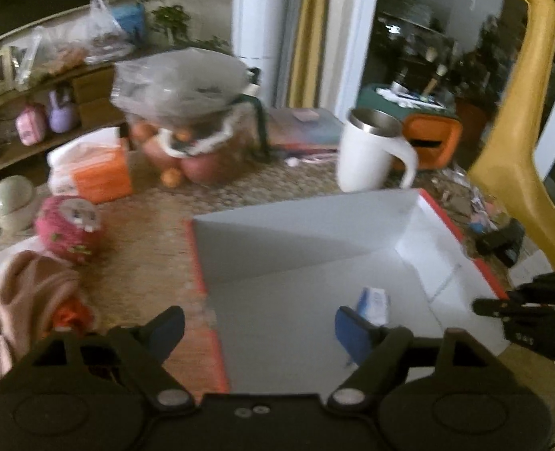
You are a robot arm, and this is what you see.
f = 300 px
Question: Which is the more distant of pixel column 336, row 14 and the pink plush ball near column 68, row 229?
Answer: pixel column 336, row 14

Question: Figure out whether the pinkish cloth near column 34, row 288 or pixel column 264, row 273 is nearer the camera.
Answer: the pinkish cloth near column 34, row 288

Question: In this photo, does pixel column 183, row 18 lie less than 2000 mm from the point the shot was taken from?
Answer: yep

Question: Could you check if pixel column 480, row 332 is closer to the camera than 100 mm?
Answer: nope

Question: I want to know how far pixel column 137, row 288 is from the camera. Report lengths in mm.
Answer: 314 mm

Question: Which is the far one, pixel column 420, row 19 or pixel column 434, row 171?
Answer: pixel column 420, row 19

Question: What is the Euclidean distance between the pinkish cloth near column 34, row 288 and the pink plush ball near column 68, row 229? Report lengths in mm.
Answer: 83 mm

